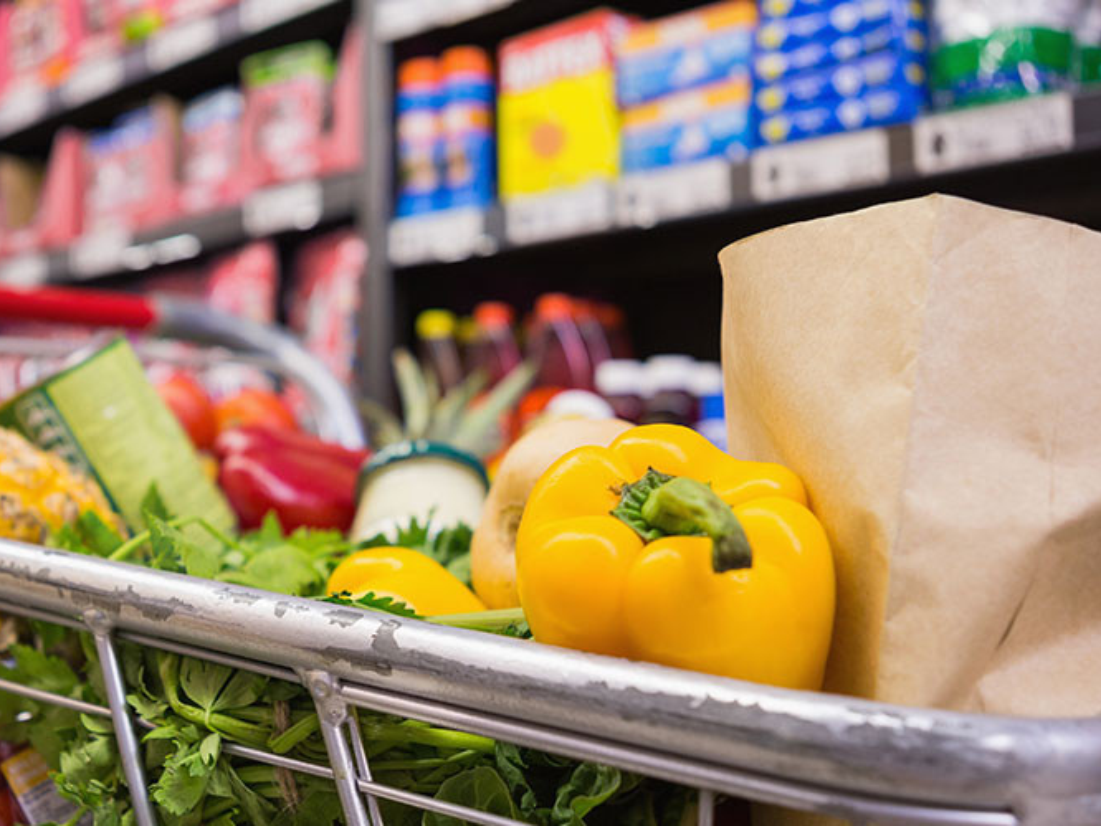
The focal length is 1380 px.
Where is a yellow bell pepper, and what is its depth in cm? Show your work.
Pixel: (678, 559)
Opposite edges: (526, 512), (832, 608)
Span in the image = sqrt((832 - 526)**2 + (608 - 512)**2) = 321 px
True span ~ 9.1 cm
Depth = focal length * true span / span in the image = 1380 * 9.1 / 321 = 39.1 cm
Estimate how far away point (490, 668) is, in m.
0.37
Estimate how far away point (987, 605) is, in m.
0.37
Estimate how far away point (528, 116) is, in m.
1.06
